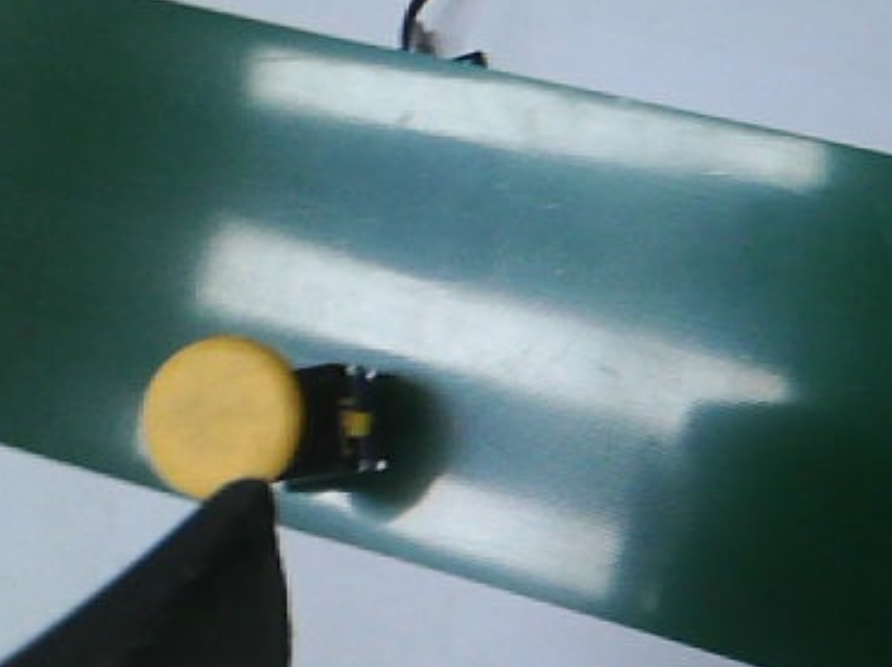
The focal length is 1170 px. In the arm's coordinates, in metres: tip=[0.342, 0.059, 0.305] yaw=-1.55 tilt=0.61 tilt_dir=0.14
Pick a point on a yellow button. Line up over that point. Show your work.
Yellow button: at (225, 400)
Spot straight below the gripper: (691, 537)
Offset right in the image: about -0.104 m
Offset up in the image: about 0.033 m
Image right, in the arm's axes = (cos(yaw), sin(yaw)) = (cos(-1.55), sin(-1.55)) = (0.021, -1.000)
Image up, in the arm's axes = (-sin(yaw), cos(yaw)) = (1.000, 0.021)
Move = offset right * image right + offset up * image up = -0.104 * (0.021, -1.000) + 0.033 * (1.000, 0.021) = (0.031, 0.105) m
Goal = tip + move = (0.342, 0.059) + (0.031, 0.105) = (0.373, 0.164) m
Distance to move = sqrt(0.031^2 + 0.105^2) = 0.109 m
Lined up to begin with (within 0.02 m)? 0.109 >= 0.02, so no
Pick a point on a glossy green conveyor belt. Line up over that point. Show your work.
Glossy green conveyor belt: at (692, 352)
Spot straight below the gripper: (691, 537)
Offset right in the image: about 0.003 m
Offset up in the image: about 0.050 m
Image right, in the arm's axes = (cos(yaw), sin(yaw)) = (cos(-1.55), sin(-1.55)) = (0.021, -1.000)
Image up, in the arm's axes = (-sin(yaw), cos(yaw)) = (1.000, 0.021)
Move = offset right * image right + offset up * image up = 0.003 * (0.021, -1.000) + 0.050 * (1.000, 0.021) = (0.050, -0.002) m
Goal = tip + move = (0.342, 0.059) + (0.050, -0.002) = (0.392, 0.057) m
Distance to move = sqrt(0.050^2 + (-0.002)^2) = 0.050 m
Lined up to begin with (within 0.02 m)? 0.050 >= 0.02, so no
